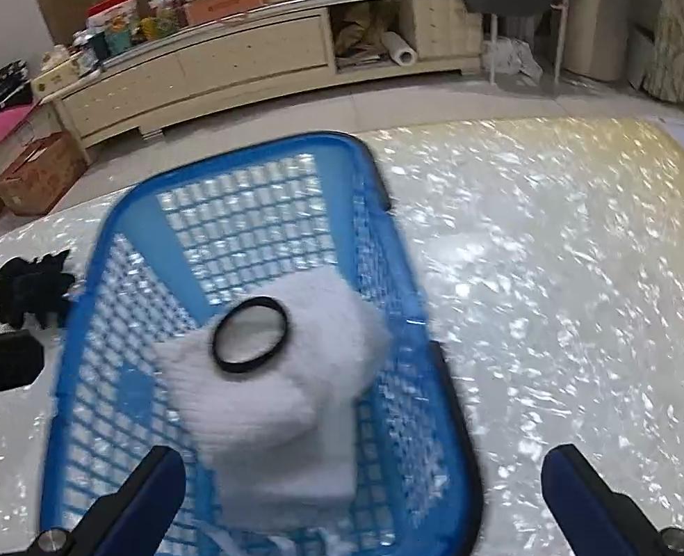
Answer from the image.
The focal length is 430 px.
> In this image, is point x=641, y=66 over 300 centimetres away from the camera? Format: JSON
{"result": false}
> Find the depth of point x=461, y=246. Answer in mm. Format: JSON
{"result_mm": 366}
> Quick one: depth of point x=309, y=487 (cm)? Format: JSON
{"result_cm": 21}
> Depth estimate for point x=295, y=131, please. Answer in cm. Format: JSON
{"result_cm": 139}
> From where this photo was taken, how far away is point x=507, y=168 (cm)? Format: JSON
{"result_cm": 43}
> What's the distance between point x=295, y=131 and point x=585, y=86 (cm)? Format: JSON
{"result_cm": 121}
